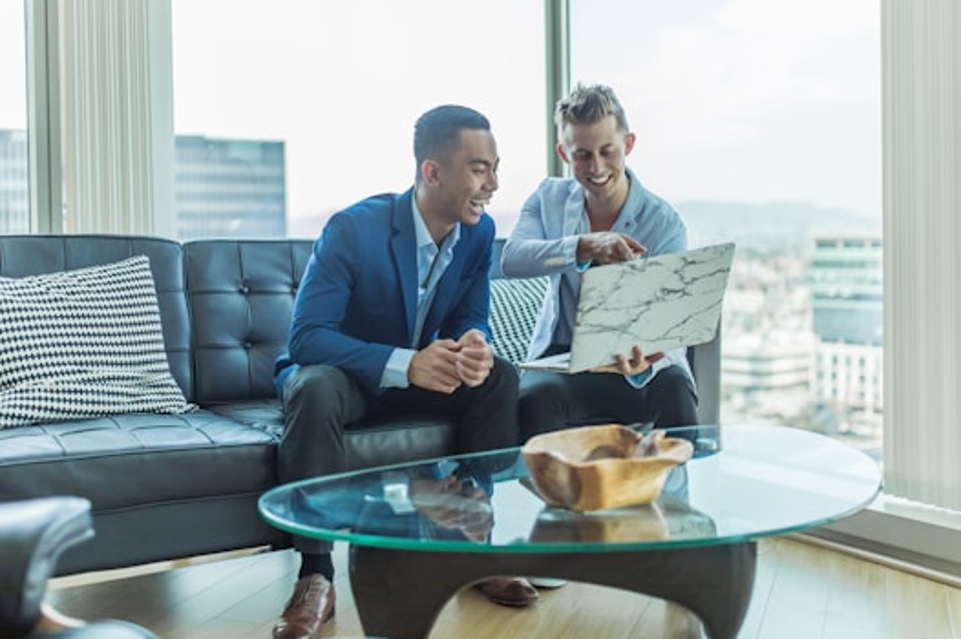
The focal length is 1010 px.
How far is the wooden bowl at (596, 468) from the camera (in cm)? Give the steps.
Edges: (527, 475), (694, 451)
Actual size ≈ 24.5 cm
Size in the image = √((694 − 527)² + (475 − 451)²) = 169 px
Depth = focal length × actual size / size in the image = 1010 × 24.5 / 169 = 146.4 cm
